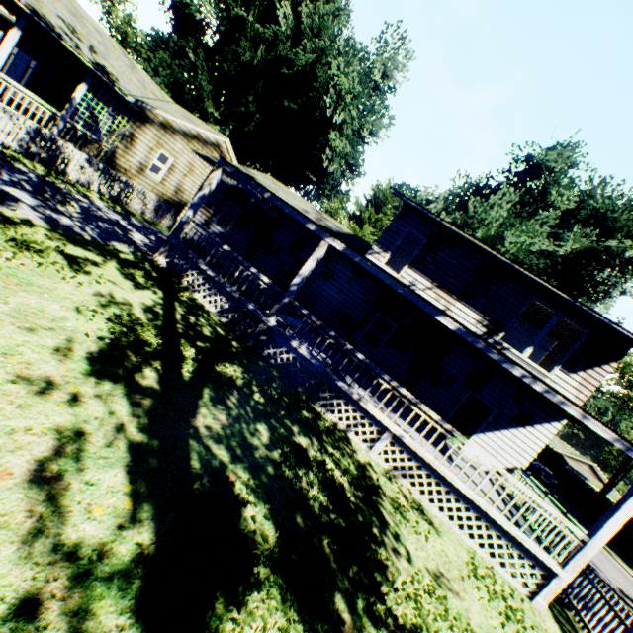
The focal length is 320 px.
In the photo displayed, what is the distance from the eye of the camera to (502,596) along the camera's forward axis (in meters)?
6.86

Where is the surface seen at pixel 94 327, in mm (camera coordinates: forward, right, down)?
(5676, -3982, 204)

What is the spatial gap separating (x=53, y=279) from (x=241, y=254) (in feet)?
35.0

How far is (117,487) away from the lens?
3.44 m

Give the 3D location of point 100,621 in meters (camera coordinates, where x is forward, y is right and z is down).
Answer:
(2.44, -1.67, 2.36)

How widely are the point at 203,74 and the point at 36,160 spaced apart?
39.7 metres

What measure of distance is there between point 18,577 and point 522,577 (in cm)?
1115

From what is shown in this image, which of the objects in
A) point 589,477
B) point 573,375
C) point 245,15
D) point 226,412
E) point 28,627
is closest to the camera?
point 28,627

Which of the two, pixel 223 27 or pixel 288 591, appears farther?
pixel 223 27

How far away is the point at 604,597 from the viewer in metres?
8.02

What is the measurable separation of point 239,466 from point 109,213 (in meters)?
13.1

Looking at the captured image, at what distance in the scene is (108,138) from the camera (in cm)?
1642

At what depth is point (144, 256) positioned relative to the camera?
11.3m

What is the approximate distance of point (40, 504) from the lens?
9.32 feet

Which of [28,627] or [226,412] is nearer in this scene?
[28,627]

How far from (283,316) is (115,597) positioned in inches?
397

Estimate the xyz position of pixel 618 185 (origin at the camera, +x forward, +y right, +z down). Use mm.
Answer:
(28109, 26836, -11639)

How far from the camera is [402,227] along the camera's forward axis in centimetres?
1434

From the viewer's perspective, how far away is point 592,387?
1185cm

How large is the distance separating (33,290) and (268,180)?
17.4 meters

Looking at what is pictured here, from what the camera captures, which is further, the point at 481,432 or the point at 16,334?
the point at 481,432

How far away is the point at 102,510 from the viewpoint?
10.3 ft

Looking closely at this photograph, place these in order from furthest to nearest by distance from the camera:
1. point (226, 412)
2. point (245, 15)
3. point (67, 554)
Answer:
point (245, 15), point (226, 412), point (67, 554)
